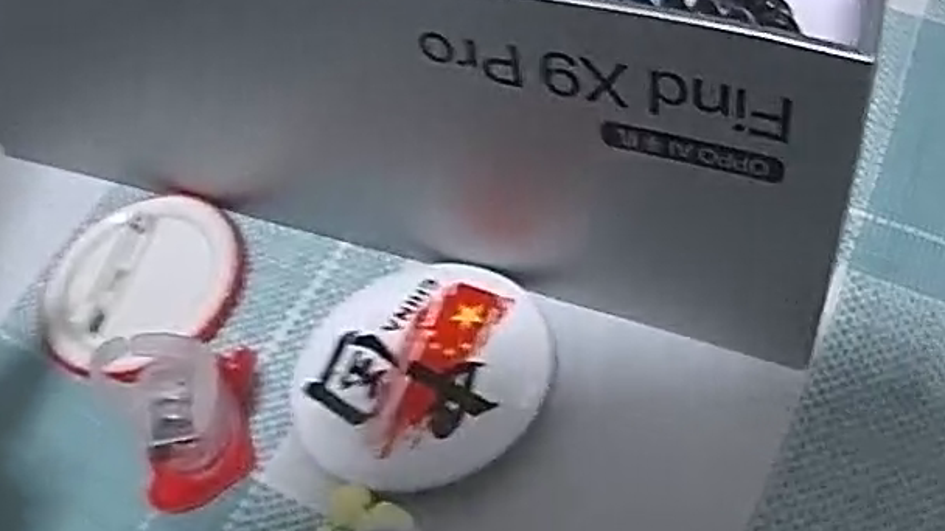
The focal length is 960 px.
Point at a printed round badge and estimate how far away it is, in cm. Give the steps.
Position in the image: (432, 365)
Endpoints: (328, 471), (515, 285)
Size in pixels = sqrt((515 - 328)^2 + (471 - 285)^2) = 264 px
True size: about 4.1 cm
Depth = focal length * true size / size in pixels = 960 * 4.1 / 264 = 14.9 cm
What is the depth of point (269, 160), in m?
0.159
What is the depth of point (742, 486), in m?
0.129
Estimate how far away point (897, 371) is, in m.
0.131
